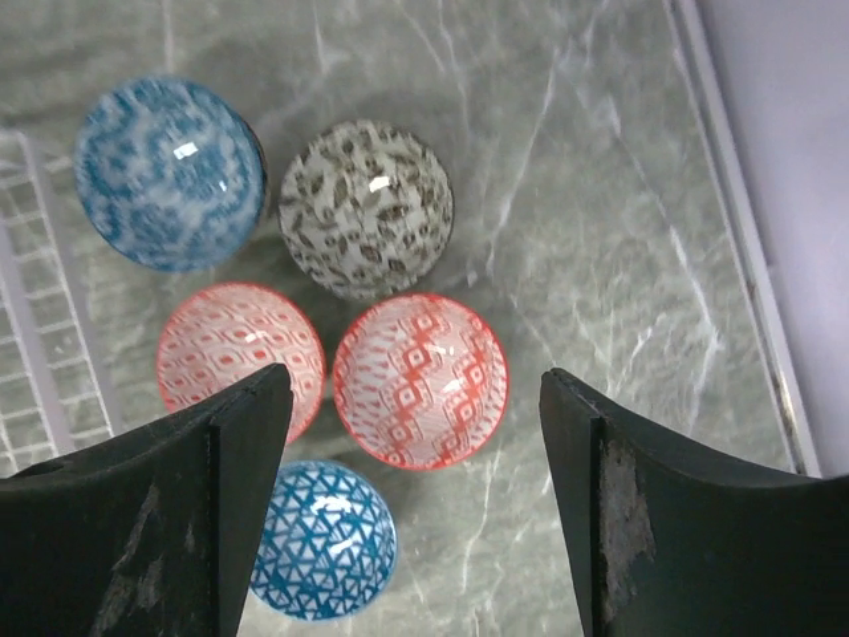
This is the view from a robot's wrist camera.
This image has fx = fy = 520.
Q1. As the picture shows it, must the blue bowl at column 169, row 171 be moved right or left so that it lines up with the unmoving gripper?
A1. right

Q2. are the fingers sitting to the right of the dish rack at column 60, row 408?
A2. Yes

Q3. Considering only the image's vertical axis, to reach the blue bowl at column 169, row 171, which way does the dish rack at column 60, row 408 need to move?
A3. up

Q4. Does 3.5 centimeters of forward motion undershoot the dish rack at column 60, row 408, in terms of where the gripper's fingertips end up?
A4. Yes

